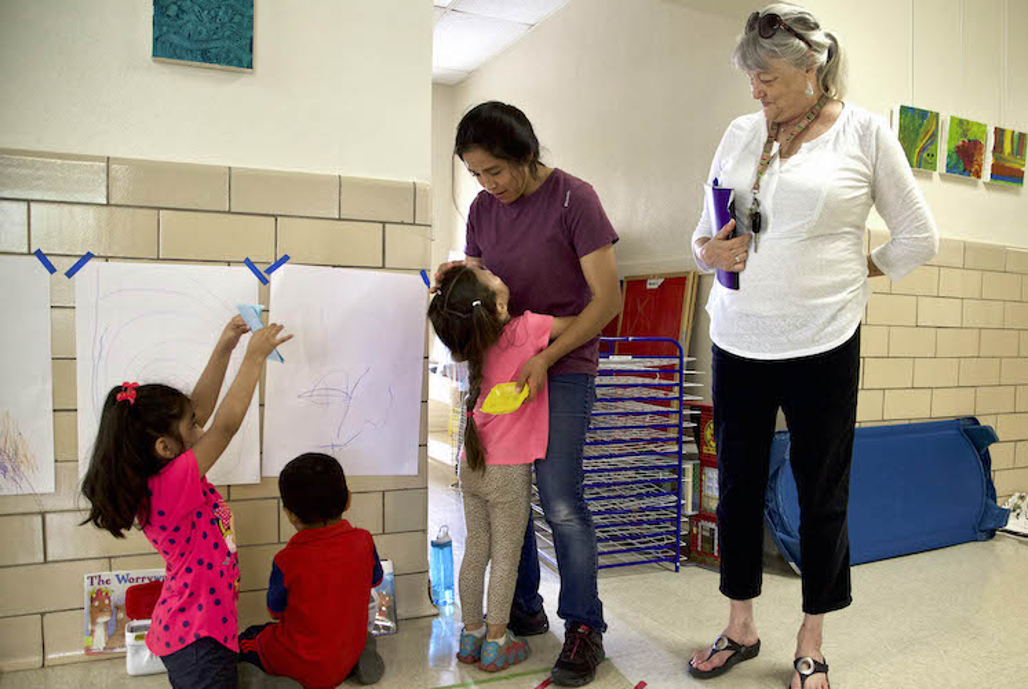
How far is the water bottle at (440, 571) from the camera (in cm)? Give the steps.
Edges: (439, 527), (443, 607)
Real span: about 23.4 cm
Span in the image = sqrt((443 - 439)^2 + (607 - 527)^2) = 80 px
Focal length: about 740 px
Distance = focal length * real span / span in the image = 740 * 23.4 / 80 = 216.4 cm
